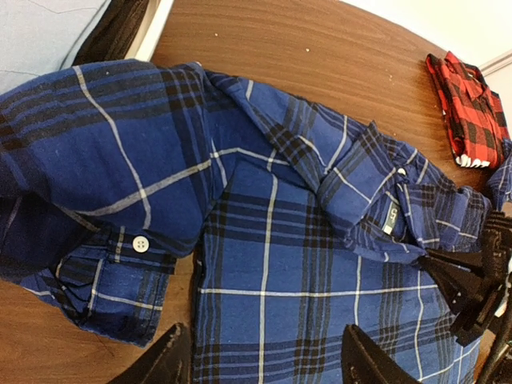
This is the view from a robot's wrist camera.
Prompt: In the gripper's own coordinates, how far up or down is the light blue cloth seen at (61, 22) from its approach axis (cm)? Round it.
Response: 16 up

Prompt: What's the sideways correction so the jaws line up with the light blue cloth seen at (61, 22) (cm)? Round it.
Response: 17 left

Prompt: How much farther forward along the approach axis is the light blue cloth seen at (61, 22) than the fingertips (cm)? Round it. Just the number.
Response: 12

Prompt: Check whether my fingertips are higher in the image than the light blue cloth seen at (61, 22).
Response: no

